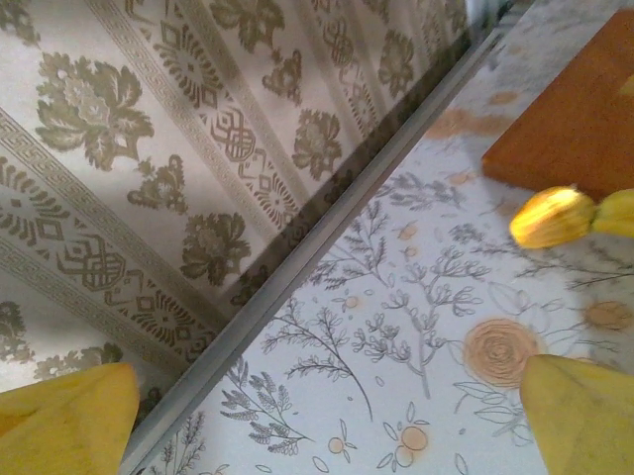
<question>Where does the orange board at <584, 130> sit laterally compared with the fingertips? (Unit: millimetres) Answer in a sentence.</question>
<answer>The side offset from the fingertips to the orange board at <584, 130> works out to 177 millimeters right.</answer>
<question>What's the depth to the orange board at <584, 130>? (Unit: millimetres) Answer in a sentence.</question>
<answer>The depth of the orange board at <584, 130> is 260 millimeters.</answer>
